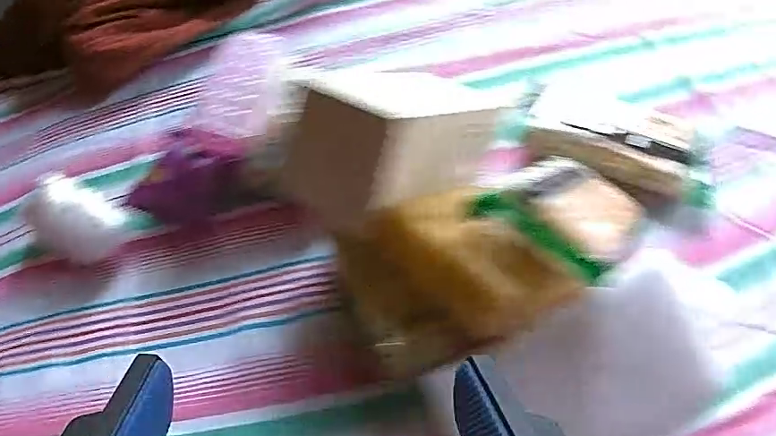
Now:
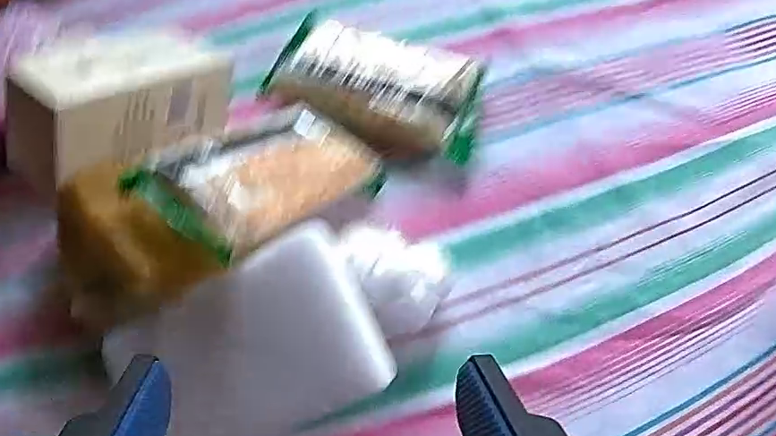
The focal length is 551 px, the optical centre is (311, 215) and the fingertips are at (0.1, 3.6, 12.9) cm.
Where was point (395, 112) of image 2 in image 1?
[647, 161]
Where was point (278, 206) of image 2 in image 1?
[618, 235]
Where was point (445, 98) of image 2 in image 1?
[682, 149]
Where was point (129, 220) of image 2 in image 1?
[481, 243]
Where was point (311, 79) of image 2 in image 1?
[563, 129]
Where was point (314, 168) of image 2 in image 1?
[615, 206]
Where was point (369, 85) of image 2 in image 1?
[615, 137]
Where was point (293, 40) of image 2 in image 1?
[527, 94]
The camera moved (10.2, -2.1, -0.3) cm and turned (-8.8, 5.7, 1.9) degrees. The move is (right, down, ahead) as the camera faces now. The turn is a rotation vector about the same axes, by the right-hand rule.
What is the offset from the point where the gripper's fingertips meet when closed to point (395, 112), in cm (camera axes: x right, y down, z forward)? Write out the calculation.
Match in image 1: (647, 161)
Lens distortion: too large to triangulate
Estimated depth ≈ 24.7 cm
Right of the camera = (x - centre x) · depth / focal length = (395 - 311) · 24.7 / 551 = 3.8 cm
Down from the camera = (y - centre y) · depth / focal length = (112 - 215) · 24.7 / 551 = -4.6 cm
Offset = (right, down, depth) - fingertips = (3.8, -4.6, 24.7) - (0.1, 3.6, 12.9) = (3.7, -8.2, 11.8) cm
If I closed now, would that point be between the fingertips? no
